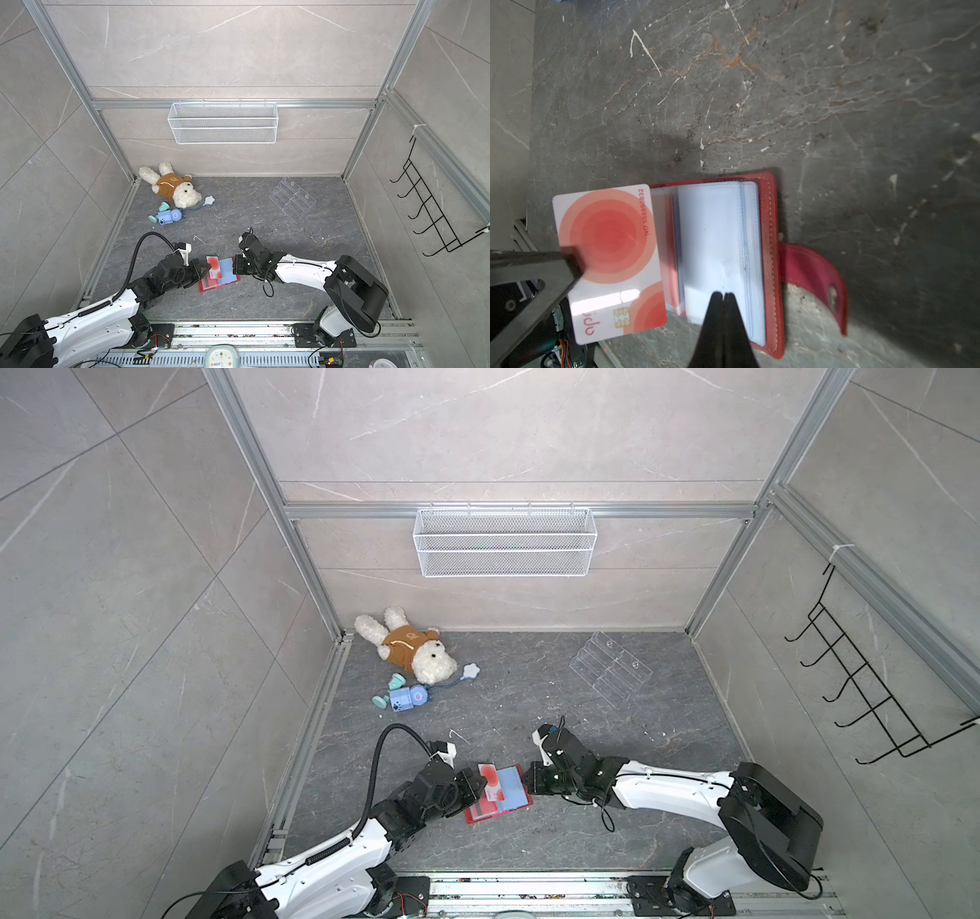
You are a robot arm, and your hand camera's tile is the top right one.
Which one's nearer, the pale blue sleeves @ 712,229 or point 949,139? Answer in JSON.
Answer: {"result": "point 949,139"}
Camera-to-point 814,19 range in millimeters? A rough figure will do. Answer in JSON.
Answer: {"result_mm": 117}
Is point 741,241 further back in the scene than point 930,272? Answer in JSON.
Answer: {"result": true}
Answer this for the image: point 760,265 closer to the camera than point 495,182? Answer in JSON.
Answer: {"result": true}
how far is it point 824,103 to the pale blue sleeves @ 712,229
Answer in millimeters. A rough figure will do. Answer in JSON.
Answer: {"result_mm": 100}
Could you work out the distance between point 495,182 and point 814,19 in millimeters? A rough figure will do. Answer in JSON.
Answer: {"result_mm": 658}
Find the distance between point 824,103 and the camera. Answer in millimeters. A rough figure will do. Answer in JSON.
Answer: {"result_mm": 115}
